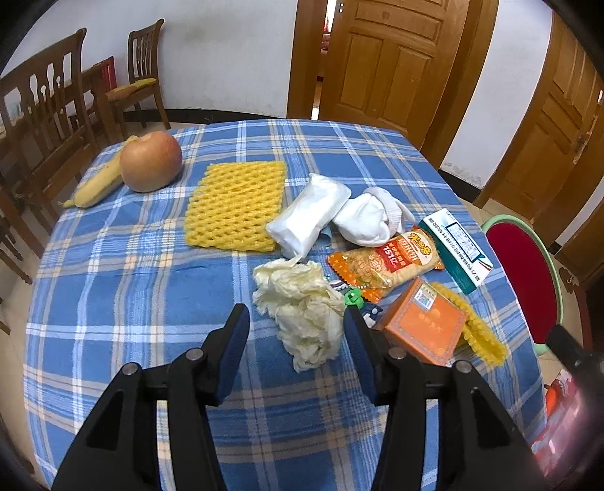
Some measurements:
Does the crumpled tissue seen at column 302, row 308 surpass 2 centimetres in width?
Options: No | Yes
Yes
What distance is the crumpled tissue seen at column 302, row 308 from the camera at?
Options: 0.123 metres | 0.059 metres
0.123 metres
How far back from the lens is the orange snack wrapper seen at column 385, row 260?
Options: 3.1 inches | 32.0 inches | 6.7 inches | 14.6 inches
6.7 inches
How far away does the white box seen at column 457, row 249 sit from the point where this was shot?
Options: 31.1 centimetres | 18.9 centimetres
18.9 centimetres
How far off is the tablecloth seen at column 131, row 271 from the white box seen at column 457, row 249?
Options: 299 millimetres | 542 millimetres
299 millimetres
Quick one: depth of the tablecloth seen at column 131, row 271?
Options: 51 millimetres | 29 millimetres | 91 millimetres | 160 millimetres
160 millimetres
